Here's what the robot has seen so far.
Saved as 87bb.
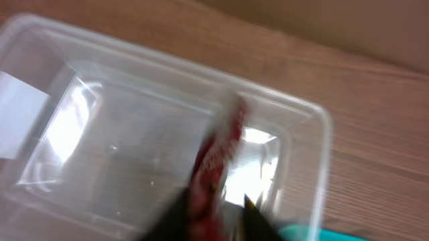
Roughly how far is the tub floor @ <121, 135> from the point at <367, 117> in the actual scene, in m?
0.345 m

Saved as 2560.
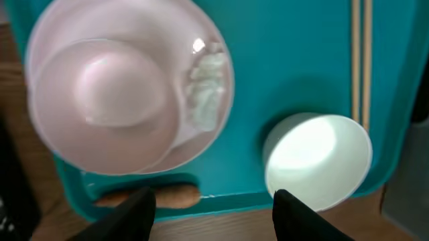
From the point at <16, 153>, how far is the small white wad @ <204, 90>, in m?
0.216 m

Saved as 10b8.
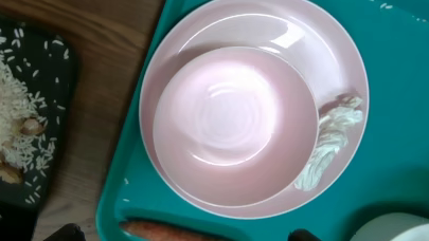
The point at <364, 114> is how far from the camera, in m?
0.292 m

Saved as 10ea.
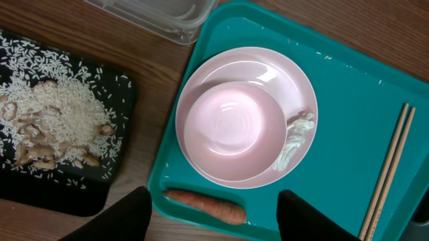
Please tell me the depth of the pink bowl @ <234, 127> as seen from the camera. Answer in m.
0.292 m

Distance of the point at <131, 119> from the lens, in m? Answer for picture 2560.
0.230 m

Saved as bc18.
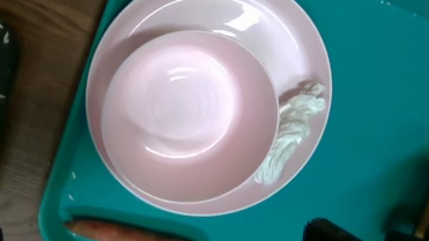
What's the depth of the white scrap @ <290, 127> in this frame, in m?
0.303 m

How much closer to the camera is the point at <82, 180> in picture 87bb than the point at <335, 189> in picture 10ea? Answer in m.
0.074 m

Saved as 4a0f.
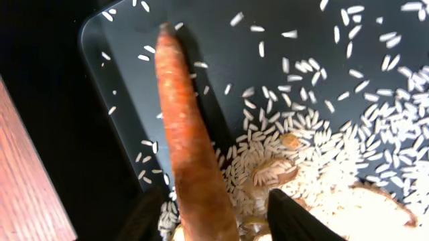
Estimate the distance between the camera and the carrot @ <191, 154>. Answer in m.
0.104 m

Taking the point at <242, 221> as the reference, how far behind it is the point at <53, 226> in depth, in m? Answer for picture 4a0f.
0.038 m

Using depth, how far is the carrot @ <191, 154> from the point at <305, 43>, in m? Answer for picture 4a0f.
0.075 m

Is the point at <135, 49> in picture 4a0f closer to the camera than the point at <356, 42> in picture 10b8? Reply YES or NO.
YES

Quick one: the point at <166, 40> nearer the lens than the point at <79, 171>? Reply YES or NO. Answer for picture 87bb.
NO

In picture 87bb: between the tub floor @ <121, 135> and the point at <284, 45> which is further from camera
the point at <284, 45>

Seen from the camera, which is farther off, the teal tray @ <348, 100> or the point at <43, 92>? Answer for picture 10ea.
the teal tray @ <348, 100>

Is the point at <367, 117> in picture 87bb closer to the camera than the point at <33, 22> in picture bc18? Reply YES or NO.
NO

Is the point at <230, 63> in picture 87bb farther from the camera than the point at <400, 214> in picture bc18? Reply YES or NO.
NO

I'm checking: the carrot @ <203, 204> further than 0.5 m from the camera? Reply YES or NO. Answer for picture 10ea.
NO

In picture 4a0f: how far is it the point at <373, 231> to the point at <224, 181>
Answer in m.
0.075 m

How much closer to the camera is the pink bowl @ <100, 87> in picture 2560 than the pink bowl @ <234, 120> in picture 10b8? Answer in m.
0.076 m

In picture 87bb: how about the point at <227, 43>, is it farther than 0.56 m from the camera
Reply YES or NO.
NO

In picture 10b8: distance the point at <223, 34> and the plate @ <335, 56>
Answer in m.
0.093 m

